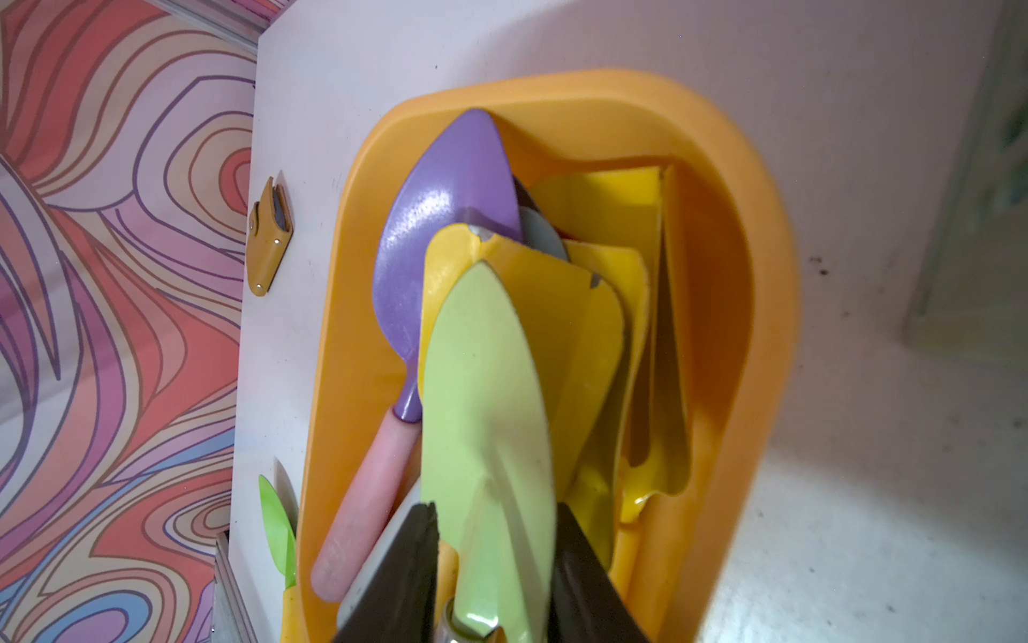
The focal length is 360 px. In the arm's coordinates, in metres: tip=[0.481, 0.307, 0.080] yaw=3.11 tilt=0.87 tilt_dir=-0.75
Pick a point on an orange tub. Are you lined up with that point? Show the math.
Orange tub: at (580, 121)
Where the gripper would land if lowered vertically: (609, 465)
Offset right in the image ≈ 0.023 m, after correcting for the viewing angle (in raw pixels, the point is left of the landing spot)
Offset up in the image ≈ 0.096 m
Image right, in the arm's axes = (cos(yaw), sin(yaw)) = (cos(3.11), sin(3.11)) = (-1.000, 0.032)
Image up, in the arm's axes = (-sin(yaw), cos(yaw)) = (-0.032, -1.000)
Move = offset right × image right + offset up × image up = 0.023 × (-1.000, 0.032) + 0.096 × (-0.032, -1.000) = (-0.026, -0.095) m
Goal = tip + move = (0.481, 0.307) + (-0.026, -0.095) = (0.455, 0.212) m
Distance to move = √((-0.026)² + (-0.095)²) = 0.098 m
Lined up (within 0.02 m)? 0.098 ≥ 0.02, so no
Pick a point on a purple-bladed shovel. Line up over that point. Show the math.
Purple-bladed shovel: at (458, 186)
Where the gripper would land if lowered vertically: (609, 465)
Offset right in the image ≈ -0.021 m
Offset up in the image ≈ 0.092 m
Image right, in the arm's axes = (cos(yaw), sin(yaw)) = (cos(3.11), sin(3.11)) = (-1.000, 0.032)
Image up, in the arm's axes = (-sin(yaw), cos(yaw)) = (-0.032, -1.000)
Move = offset right × image right + offset up × image up = -0.021 × (-1.000, 0.032) + 0.092 × (-0.032, -1.000) = (0.018, -0.093) m
Goal = tip + move = (0.481, 0.307) + (0.018, -0.093) = (0.499, 0.214) m
Distance to move = √(0.018² + (-0.093)²) = 0.095 m
Already lined up (within 0.02 m)? 0.095 ≥ 0.02, so no
